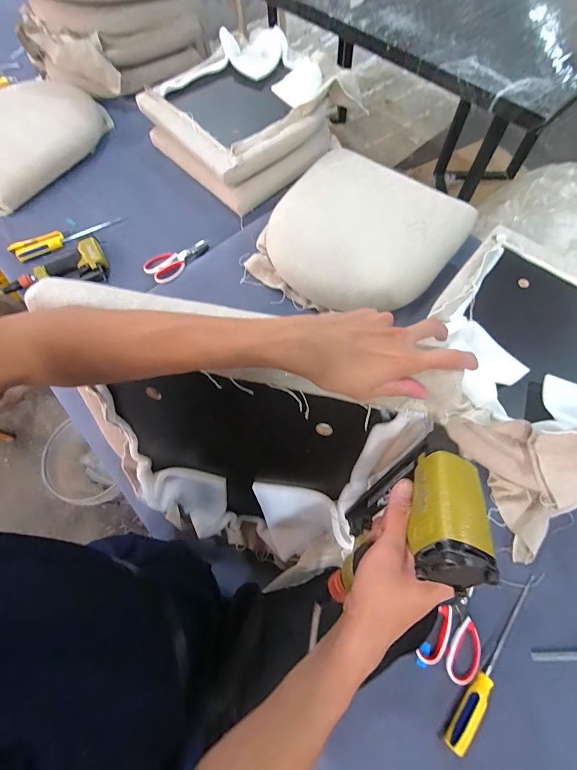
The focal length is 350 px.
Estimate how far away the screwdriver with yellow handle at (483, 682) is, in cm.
58.0
